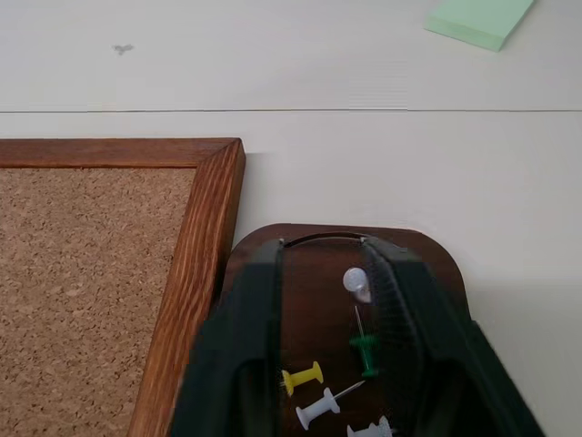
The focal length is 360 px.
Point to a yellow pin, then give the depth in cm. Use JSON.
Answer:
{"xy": [305, 377], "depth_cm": 12.5}

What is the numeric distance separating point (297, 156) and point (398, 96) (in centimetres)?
8.0

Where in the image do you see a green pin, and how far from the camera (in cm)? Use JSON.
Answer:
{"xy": [366, 348], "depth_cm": 12.9}

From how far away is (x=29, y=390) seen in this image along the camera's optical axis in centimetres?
12.4

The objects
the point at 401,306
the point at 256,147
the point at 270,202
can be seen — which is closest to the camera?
the point at 401,306

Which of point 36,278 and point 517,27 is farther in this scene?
point 517,27

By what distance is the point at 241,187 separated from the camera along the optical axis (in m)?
0.179

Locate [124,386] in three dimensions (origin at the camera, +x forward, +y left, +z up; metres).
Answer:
(0.124, 0.056, -0.058)

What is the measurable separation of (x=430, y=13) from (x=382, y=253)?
0.261 m

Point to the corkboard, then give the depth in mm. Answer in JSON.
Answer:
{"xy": [83, 274], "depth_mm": 147}

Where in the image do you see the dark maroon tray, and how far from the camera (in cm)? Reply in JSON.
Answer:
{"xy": [436, 259], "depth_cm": 14.5}

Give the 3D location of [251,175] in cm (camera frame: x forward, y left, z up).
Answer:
(18.7, 1.8, 2.3)

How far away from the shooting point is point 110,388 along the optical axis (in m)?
0.123

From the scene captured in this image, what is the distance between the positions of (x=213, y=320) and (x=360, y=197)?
5.01 inches

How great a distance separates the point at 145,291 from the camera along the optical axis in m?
0.142

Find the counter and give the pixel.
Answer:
(274,64)

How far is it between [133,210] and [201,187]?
0.107 feet

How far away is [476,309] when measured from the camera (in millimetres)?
143

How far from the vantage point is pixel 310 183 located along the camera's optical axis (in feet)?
0.607

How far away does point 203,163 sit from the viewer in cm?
17.4

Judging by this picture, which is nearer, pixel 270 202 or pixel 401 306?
pixel 401 306

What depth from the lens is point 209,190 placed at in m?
0.164
